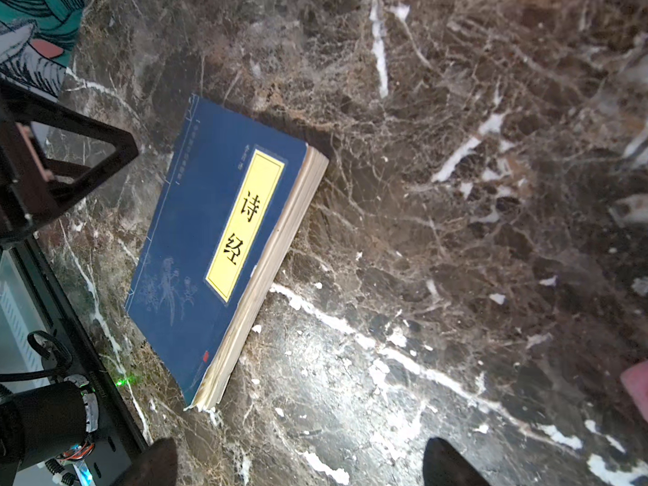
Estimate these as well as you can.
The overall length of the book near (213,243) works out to 183 millimetres.
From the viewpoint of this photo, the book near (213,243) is 219 millimetres away.
